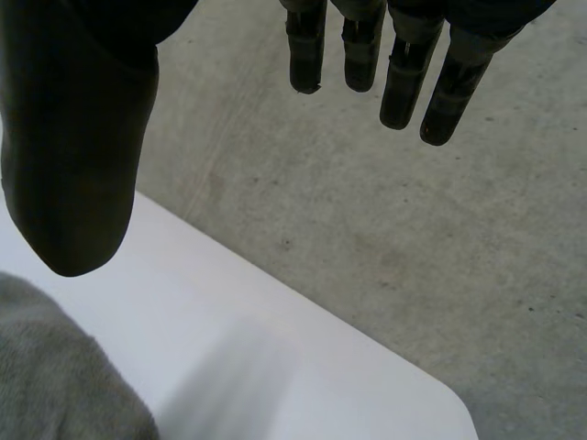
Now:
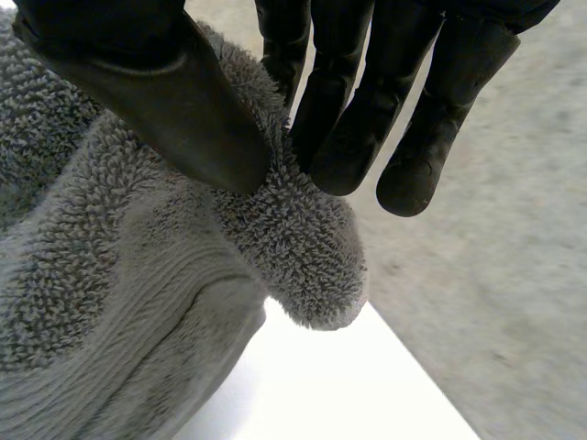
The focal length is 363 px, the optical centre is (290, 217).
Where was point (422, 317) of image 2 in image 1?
[321, 275]
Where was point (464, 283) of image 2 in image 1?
[343, 237]
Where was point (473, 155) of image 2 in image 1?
[317, 132]
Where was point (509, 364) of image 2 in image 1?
[393, 287]
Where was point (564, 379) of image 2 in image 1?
[429, 282]
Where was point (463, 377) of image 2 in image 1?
[365, 310]
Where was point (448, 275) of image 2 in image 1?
[330, 235]
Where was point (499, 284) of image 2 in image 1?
[367, 229]
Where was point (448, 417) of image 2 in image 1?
[363, 345]
